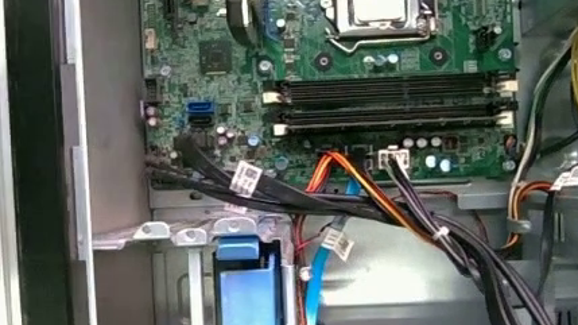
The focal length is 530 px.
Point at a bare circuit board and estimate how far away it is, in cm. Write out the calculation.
Location: (328, 3)
Opposite edges: (142, 24), (512, 24)
Span in pixels = 512 - 142 = 370 px
Physical span ≈ 24.4 cm
Distance from the camera = focal length × physical span / span in pixels = 530 × 24.4 / 370 = 35.0 cm
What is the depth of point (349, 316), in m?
0.37
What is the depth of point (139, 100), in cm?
35.0
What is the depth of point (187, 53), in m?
0.35
